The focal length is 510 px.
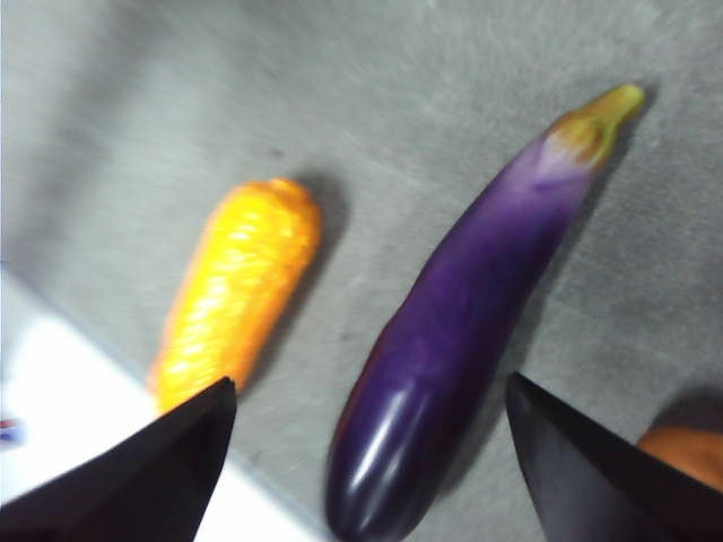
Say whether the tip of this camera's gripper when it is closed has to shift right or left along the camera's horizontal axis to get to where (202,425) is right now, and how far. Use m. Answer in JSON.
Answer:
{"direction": "left", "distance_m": 0.034}

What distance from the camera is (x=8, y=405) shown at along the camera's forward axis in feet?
1.146

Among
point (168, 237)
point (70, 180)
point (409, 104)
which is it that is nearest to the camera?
point (409, 104)

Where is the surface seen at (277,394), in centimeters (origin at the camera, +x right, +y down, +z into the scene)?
(-4.6, 6.2, 25.1)

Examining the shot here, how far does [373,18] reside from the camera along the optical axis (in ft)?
0.782

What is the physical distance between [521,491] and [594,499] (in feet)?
0.427

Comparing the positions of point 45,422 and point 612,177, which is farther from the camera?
point 45,422

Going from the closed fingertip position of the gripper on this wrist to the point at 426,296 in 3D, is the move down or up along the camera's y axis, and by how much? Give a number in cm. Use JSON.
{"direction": "up", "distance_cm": 2.0}

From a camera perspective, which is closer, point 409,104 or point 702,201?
point 702,201

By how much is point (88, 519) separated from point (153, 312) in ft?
0.782

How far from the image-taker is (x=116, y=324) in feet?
0.994

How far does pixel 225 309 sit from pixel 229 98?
0.397 feet

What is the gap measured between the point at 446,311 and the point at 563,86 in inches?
4.00

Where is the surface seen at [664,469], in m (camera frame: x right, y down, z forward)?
(0.045, 0.031, 0.078)

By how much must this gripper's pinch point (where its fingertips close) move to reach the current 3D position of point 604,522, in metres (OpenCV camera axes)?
(0.036, 0.010, -0.044)

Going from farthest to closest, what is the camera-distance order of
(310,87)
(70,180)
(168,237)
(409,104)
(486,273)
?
(70,180) > (168,237) > (310,87) > (409,104) > (486,273)

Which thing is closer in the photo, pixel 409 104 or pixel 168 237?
pixel 409 104

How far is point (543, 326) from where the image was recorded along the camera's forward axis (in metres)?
0.199

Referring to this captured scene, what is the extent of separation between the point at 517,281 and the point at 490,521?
0.328ft

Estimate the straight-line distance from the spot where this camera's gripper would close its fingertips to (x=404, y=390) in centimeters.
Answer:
5.3

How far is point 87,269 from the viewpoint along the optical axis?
0.316m

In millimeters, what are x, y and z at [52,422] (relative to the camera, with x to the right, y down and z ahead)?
(-203, 98, 327)

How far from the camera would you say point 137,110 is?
30.3 cm

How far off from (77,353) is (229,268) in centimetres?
16.6

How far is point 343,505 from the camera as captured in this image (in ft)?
0.572

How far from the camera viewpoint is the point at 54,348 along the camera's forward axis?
32.9 centimetres

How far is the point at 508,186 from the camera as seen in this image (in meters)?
0.185
